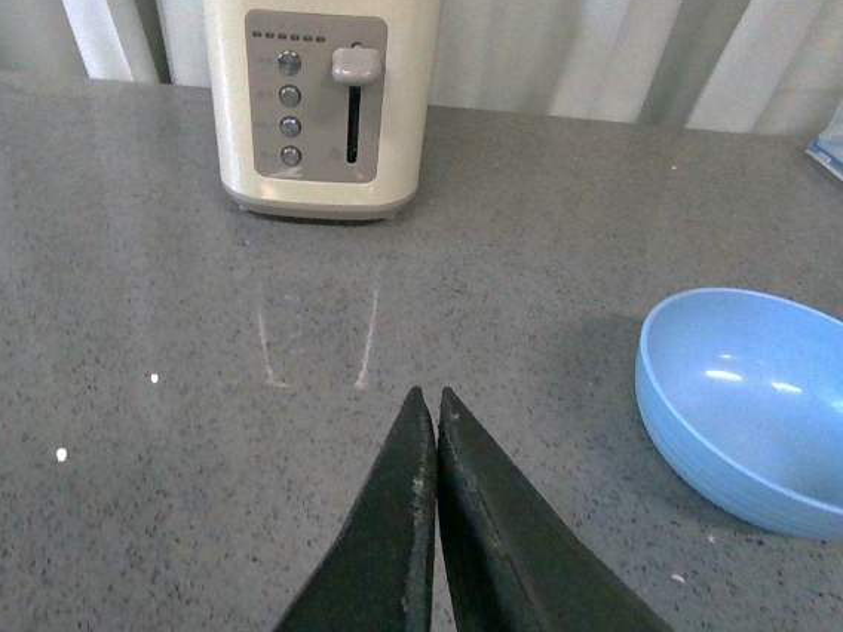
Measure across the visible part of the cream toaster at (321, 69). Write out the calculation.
Actual size ≈ 14.2 cm
Opposite edges: (211, 69), (431, 69)
Apparent size = 431 − 211 = 220 px
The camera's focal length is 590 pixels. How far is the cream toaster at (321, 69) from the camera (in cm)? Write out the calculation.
Distance from the camera = focal length × actual size ÷ apparent size = 590 × 14.2 ÷ 220 = 38.1 cm
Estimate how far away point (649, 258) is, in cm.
46.7
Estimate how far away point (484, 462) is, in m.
0.079
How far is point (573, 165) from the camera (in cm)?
61.1
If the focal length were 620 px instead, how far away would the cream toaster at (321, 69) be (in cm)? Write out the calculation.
Distance from the camera = focal length × actual size ÷ apparent size = 620 × 14.2 ÷ 220 = 40.0 cm
